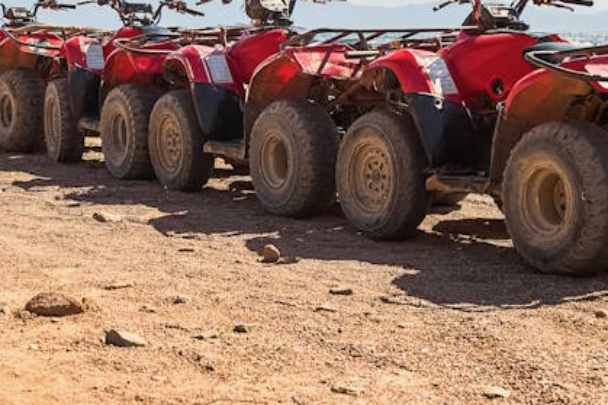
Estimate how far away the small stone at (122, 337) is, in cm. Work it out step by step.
Edge pixels: (104, 335), (146, 345)
Actual size ≈ 18.1 cm
Apparent size = √((146 − 104)² + (345 − 335)²) = 43 px
Focal length ≈ 1330 px
Depth = focal length × actual size ÷ apparent size = 1330 × 18.1 ÷ 43 = 559.8 cm
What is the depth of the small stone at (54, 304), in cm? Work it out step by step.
Edge pixels: (24, 304), (84, 304)
Actual size ≈ 27.2 cm
Apparent size = 84 − 24 = 60 px
Depth = focal length × actual size ÷ apparent size = 1330 × 27.2 ÷ 60 = 602.9 cm
